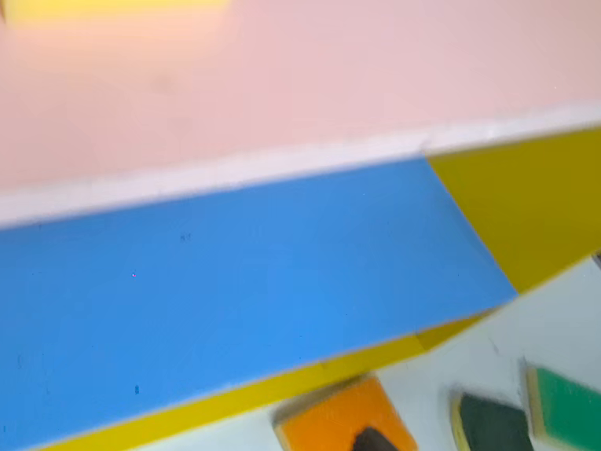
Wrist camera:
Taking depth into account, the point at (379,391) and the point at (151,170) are 49.7 cm apart.
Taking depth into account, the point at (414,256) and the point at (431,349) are 16.1 cm apart.
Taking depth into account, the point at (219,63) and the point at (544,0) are 15.0 cm apart.
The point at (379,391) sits 58.0 cm from the camera.
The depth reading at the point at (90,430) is 33.2 cm.
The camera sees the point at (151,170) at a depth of 12.0 cm.
